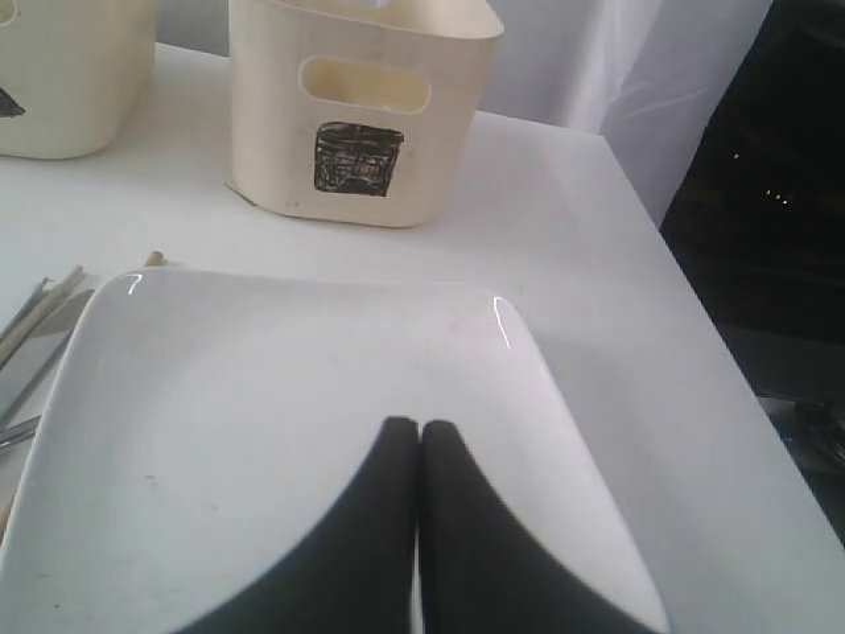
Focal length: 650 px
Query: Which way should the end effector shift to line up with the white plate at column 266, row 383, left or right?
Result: left
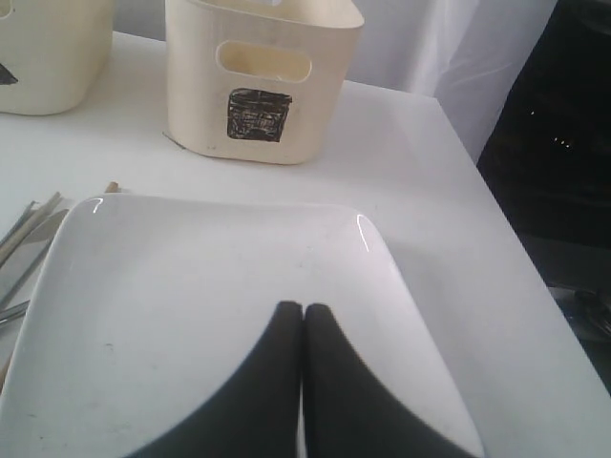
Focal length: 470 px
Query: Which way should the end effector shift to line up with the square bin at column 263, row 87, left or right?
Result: left
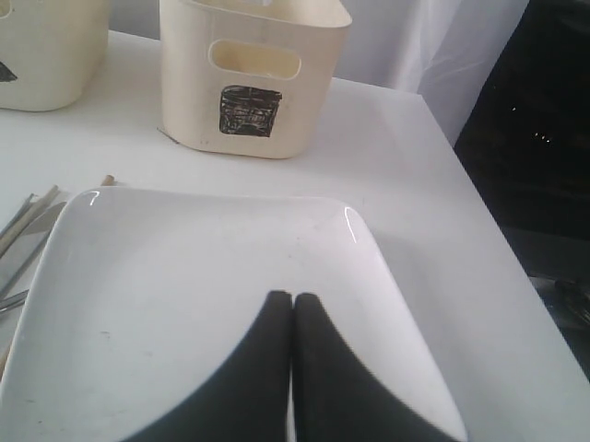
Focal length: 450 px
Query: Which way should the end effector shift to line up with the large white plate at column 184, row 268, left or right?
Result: left
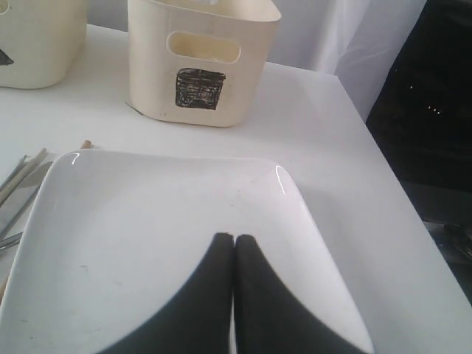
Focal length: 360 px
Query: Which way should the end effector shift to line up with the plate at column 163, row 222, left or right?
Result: left
